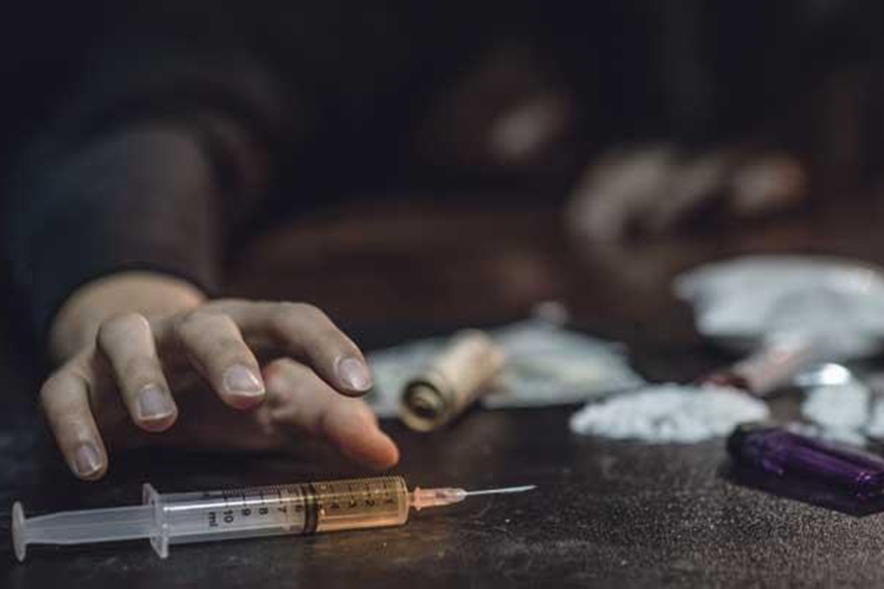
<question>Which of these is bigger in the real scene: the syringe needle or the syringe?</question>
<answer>the syringe</answer>
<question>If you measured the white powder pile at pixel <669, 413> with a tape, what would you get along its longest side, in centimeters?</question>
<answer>7.2 centimetres</answer>
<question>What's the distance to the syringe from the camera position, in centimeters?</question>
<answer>69.3 centimetres</answer>
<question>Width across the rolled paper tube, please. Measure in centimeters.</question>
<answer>2.2 centimetres</answer>
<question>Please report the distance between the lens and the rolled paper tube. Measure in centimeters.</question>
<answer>83.3 centimetres</answer>
